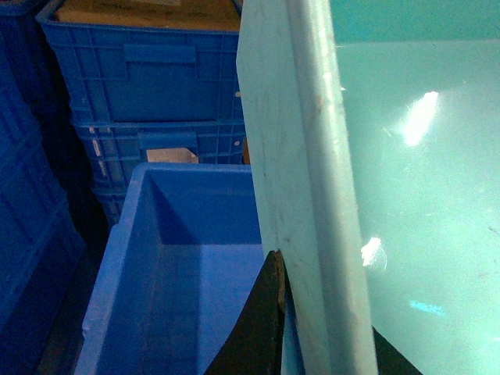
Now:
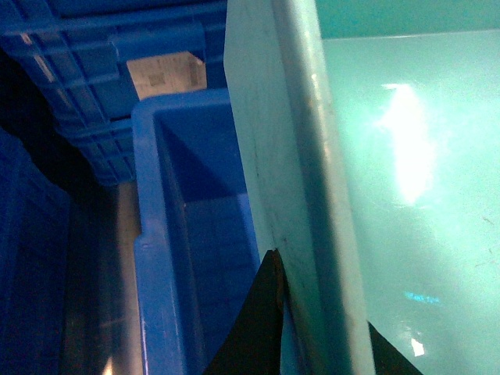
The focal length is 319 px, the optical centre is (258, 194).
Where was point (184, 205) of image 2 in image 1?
[162, 245]
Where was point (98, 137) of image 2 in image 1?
[117, 197]
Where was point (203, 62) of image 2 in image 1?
[196, 156]
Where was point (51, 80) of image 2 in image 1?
[98, 154]
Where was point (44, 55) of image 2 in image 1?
[98, 140]
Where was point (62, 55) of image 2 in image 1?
[108, 141]
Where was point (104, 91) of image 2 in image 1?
[128, 166]
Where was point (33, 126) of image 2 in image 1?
[78, 185]
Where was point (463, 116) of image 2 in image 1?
hidden
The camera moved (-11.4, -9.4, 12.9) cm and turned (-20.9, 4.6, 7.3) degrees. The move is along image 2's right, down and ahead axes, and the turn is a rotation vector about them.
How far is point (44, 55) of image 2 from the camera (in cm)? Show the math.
Match in image 1: (98, 140)
Lens distortion: small
Corrected for the turn = (98, 140) rotated by (20.9, -4.6, -7.3) degrees = (25, 28)
Disparity in y = 28 - 55 = -27 px
Pixels from centre = 28 - 194 = -166 px
Depth = (focal length * move down - pixels from centre * move ahead) / disparity = (319 * (-9.4) - (-166) * 12.9) / (-27) = (-2998.6 - (-2141.4)) / (-27) = -857.2 / (-27) = 31.7 cm
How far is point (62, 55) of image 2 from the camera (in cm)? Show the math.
Match in image 1: (108, 141)
Lens distortion: small
Corrected for the turn = (108, 141) rotated by (20.9, -4.6, -7.3) degrees = (37, 28)
Disparity in y = 28 - 55 = -27 px
Pixels from centre = 28 - 194 = -166 px
Depth = (focal length * move down - pixels from centre * move ahead) / disparity = (319 * (-9.4) - (-166) * 12.9) / (-27) = (-2998.6 - (-2141.4)) / (-27) = -857.2 / (-27) = 31.7 cm
